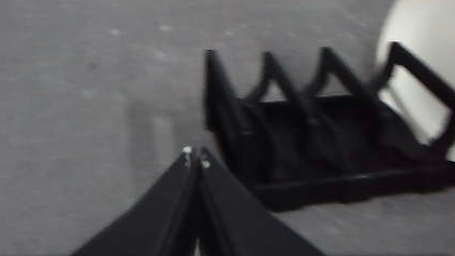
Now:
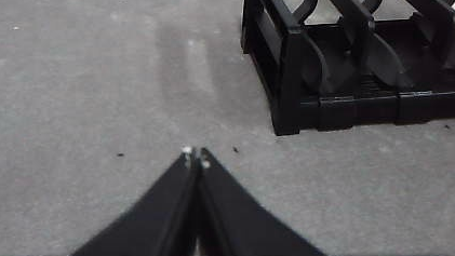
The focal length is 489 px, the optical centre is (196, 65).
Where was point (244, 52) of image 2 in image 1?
[207, 129]
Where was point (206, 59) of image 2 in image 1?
[172, 138]
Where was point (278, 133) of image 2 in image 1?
hidden
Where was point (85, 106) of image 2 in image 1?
[61, 194]
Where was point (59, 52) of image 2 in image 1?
[35, 134]
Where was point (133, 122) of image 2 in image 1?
[105, 210]
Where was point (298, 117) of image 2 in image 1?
hidden
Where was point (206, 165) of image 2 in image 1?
on the gripper
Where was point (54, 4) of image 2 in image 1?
[28, 80]
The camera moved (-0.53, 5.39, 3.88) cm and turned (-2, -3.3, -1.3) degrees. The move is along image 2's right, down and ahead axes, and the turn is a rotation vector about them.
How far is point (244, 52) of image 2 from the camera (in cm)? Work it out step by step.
Match in image 1: (207, 129)
Lens distortion: small
With the camera's turn undone = (207, 129) rotated by (2, 3.3, 1.3) degrees = (234, 112)
Parallax in y = 112 - 52 = 60 px
Pixels from centre = 112 - 65 = 47 px
Depth = (focal length * move down - pixels from centre * move ahead) / parallax = (489 * 5.39 - 47 * 3.88) / 60 = (2635.71 - 182.36) / 60 = 2453.35 / 60 = 40.9 cm
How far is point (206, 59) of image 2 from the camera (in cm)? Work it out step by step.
Match in image 1: (172, 138)
Lens distortion: small
With the camera's turn undone = (172, 138) rotated by (2, 3.3, 1.3) degrees = (199, 120)
Parallax in y = 120 - 59 = 61 px
Pixels from centre = 120 - 65 = 55 px
Depth = (focal length * move down - pixels from centre * move ahead) / parallax = (489 * 5.39 - 55 * 3.88) / 61 = (2635.71 - 213.4) / 61 = 2422.31 / 61 = 39.7 cm
